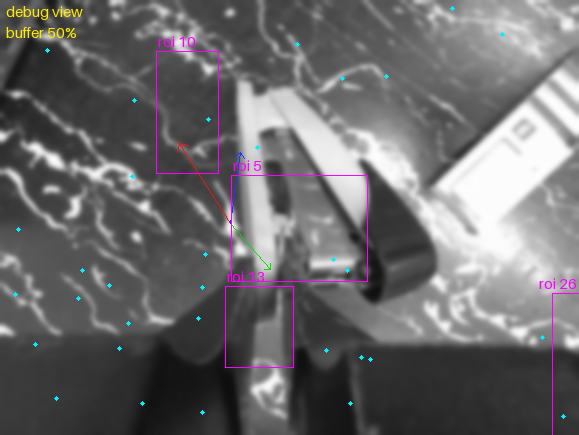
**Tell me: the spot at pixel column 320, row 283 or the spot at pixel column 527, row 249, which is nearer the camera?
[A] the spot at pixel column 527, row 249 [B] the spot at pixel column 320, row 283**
B

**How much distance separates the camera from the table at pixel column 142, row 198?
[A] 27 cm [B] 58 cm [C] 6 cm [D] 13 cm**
A

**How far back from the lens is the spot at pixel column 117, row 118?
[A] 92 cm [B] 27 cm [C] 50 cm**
B

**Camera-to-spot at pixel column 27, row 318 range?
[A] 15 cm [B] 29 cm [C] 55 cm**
B

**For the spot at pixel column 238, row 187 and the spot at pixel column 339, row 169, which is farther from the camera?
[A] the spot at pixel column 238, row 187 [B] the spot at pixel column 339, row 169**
A

